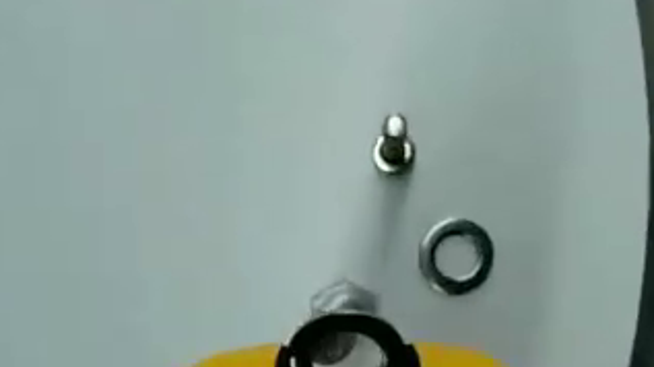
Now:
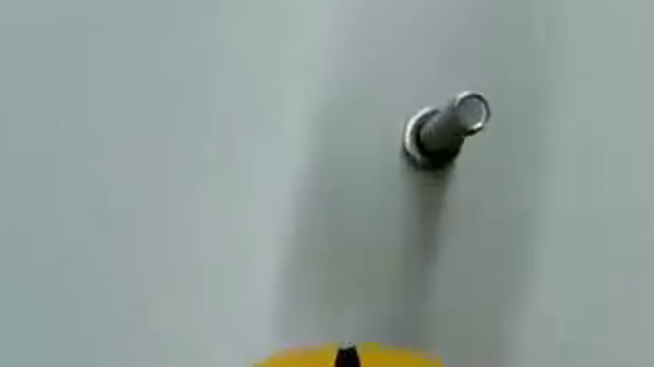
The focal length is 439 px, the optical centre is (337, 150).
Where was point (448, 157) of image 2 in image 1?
[405, 165]
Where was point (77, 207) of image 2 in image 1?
[132, 207]
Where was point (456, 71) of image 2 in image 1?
[418, 106]
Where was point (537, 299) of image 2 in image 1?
[486, 282]
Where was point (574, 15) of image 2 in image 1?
[515, 59]
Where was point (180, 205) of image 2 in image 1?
[213, 205]
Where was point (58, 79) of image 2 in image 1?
[121, 112]
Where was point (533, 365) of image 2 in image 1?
[487, 338]
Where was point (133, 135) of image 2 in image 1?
[179, 154]
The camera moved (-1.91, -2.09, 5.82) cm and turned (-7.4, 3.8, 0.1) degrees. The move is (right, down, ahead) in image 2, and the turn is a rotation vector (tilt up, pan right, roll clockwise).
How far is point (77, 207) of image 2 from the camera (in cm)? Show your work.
In image 1: (132, 207)
Lens distortion: too large to triangulate
Depth by eye ≈ 16.5 cm
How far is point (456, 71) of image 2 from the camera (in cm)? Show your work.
In image 1: (418, 106)
Lens distortion: small
Without the rotation = (418, 106) rotated by (7.4, -3.8, -0.1) degrees = (389, 48)
Disparity in x = 389 - 456 = -67 px
Pixels from centre = 389 - 337 = 52 px
Depth = (focal length · move right - pixels from centre · move ahead) / disparity = (439 · (-1.91) - 52 · 5.82) / (-67) = (-838.49 - 302.64) / (-67) = -1141.13 / (-67) = 17.0 cm
